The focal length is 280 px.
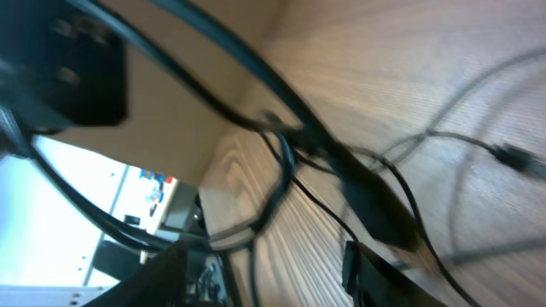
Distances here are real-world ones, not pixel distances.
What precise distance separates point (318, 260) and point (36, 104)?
0.997 feet

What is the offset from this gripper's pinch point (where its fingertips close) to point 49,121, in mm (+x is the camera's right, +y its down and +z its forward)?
(-104, -50, 34)

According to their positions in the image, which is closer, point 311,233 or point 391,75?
point 391,75

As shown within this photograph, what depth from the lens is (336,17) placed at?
0.482 m

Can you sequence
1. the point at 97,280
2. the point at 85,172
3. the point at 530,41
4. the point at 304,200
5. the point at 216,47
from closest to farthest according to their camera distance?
the point at 530,41 → the point at 304,200 → the point at 216,47 → the point at 85,172 → the point at 97,280

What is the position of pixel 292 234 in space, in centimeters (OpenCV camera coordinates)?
(3.1, 11.5, 39.3)

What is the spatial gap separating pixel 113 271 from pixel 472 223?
8.645 ft

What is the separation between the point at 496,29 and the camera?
0.769 ft

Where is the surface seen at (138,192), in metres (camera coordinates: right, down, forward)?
(-1.086, 0.326, 2.273)

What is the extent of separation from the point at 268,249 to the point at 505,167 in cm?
32.5

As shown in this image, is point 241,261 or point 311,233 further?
point 241,261

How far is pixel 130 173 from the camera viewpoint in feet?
7.286

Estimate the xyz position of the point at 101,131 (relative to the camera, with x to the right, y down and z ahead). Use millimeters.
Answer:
(-464, -58, 753)

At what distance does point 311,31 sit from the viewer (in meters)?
0.549

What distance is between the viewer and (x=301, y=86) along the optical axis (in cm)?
51.2

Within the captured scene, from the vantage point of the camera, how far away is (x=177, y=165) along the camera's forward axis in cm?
86.4

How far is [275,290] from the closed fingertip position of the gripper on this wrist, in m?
0.330

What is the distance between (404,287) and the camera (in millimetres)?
63

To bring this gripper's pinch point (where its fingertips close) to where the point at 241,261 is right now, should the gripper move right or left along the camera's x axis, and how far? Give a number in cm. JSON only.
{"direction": "left", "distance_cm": 5.1}

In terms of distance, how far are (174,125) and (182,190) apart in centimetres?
162.6

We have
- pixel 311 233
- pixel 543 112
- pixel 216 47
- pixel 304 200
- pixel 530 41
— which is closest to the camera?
pixel 543 112

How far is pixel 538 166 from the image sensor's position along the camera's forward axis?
182 millimetres

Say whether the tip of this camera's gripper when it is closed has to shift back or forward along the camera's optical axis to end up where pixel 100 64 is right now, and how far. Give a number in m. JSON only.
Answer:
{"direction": "forward", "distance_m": 0.054}

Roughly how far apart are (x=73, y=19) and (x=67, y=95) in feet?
0.125

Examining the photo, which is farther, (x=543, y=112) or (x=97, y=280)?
(x=97, y=280)

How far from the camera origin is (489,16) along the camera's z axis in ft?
0.801

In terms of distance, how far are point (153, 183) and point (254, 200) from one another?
1.895 meters
